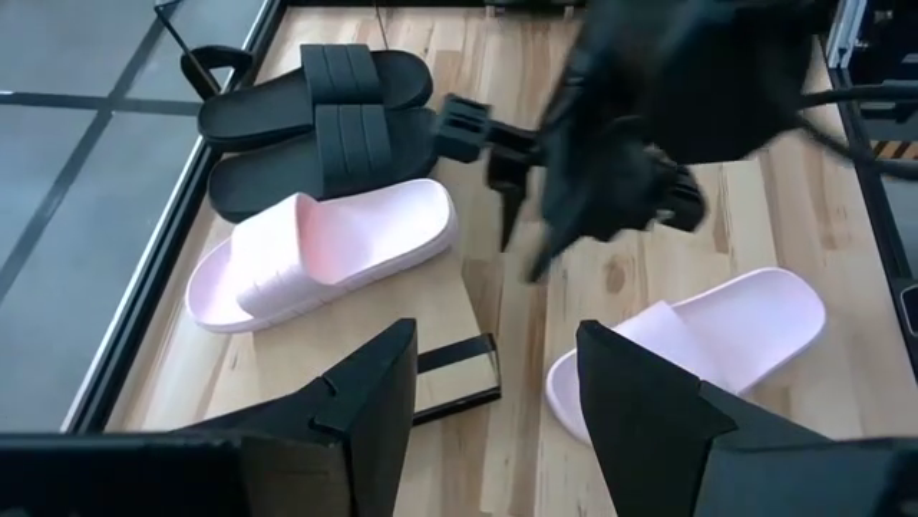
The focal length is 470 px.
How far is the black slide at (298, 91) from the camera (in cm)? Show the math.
Actual size ~ 25.0 cm
Opposite edges: (198, 117), (422, 59)
Size in the image = sqrt((422 - 198)**2 + (117 - 59)**2) = 231 px
Depth = focal length * actual size / size in the image = 470 * 25.0 / 231 = 50.9 cm
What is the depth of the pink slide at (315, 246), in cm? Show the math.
Actual size ~ 26.7 cm
Opposite edges: (186, 302), (445, 191)
Size in the image = sqrt((445 - 186)**2 + (302 - 191)**2) = 282 px
Depth = focal length * actual size / size in the image = 470 * 26.7 / 282 = 44.5 cm
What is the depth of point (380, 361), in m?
0.083
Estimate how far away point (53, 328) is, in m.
1.479
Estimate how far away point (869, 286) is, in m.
0.442
